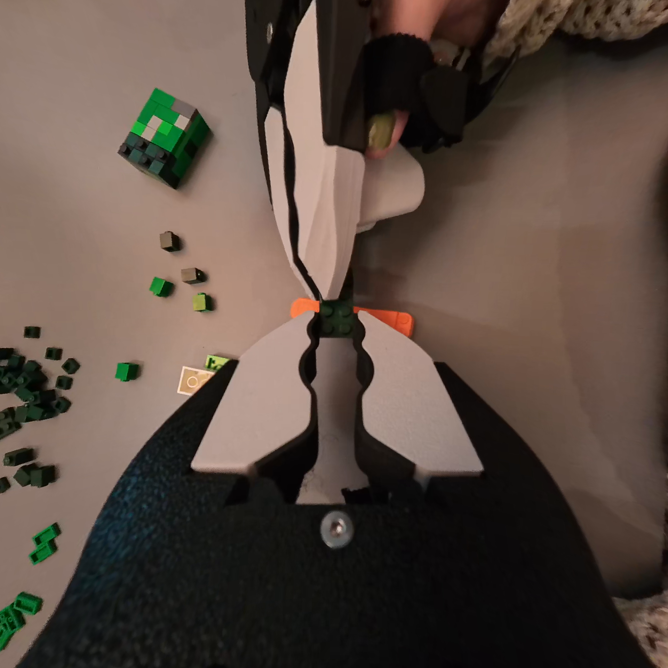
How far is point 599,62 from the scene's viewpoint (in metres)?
0.169

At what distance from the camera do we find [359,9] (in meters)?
0.077

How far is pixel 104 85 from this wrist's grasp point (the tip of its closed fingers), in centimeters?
24.1

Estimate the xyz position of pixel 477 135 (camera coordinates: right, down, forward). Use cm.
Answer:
(8.9, -12.3, 17.3)

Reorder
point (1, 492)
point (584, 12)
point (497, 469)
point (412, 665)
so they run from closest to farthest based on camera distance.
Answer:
point (412, 665), point (497, 469), point (584, 12), point (1, 492)

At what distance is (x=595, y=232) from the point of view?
0.163 m

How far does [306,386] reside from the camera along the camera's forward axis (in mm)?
86

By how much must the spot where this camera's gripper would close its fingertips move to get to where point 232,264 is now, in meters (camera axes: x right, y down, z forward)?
(-0.066, -0.037, 0.040)

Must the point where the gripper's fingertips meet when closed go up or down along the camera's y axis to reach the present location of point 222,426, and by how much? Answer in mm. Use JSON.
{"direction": "down", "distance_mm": 33}

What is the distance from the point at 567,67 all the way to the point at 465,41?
96 mm

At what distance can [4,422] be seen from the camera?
18.7 centimetres

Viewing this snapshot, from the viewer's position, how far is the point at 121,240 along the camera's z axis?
7.55 inches

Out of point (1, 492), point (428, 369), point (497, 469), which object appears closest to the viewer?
point (497, 469)

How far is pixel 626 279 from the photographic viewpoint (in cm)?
16.0

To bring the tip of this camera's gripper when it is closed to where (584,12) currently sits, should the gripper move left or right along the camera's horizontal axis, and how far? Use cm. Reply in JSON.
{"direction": "right", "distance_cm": 13.3}

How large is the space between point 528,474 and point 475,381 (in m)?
0.110

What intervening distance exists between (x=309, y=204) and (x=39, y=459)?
0.244 metres

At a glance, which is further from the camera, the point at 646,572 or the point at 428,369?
the point at 646,572

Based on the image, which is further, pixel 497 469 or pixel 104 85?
pixel 104 85

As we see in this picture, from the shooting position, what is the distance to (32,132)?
20.3 cm

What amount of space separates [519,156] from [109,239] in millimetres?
272

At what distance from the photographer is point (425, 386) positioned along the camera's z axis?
85 millimetres

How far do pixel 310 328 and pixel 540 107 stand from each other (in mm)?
200

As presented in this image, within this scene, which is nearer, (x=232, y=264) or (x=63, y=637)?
(x=63, y=637)

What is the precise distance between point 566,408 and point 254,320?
7.53 inches

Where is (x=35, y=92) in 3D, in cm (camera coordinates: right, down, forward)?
(-21.8, -17.6, 20.5)

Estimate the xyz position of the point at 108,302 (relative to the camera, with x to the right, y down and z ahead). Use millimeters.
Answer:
(-153, -21, 190)
